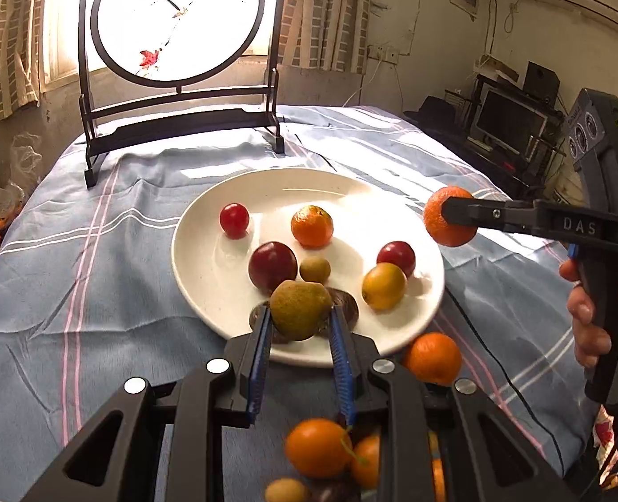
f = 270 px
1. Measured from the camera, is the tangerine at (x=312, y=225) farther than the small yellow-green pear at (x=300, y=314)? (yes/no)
Yes.
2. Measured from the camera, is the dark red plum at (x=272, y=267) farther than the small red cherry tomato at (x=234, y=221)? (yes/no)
No.
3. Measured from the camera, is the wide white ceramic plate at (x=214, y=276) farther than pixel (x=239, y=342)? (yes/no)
Yes.
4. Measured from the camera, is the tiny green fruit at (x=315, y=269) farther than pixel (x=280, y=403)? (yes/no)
Yes.
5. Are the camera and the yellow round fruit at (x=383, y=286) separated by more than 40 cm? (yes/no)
No.
